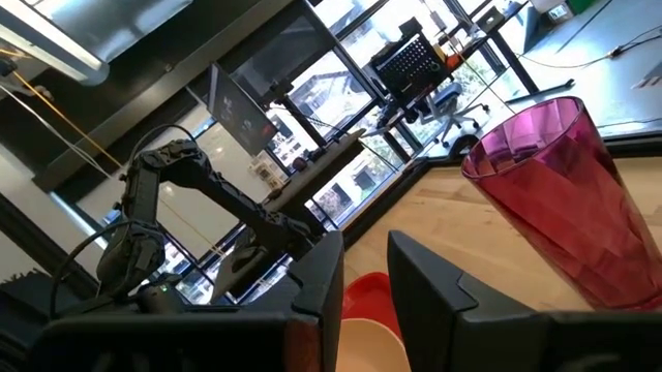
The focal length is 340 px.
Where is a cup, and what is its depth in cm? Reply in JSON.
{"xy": [560, 196], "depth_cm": 21.7}
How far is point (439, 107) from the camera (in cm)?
367.1
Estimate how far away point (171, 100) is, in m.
3.155
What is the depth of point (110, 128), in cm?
302.9
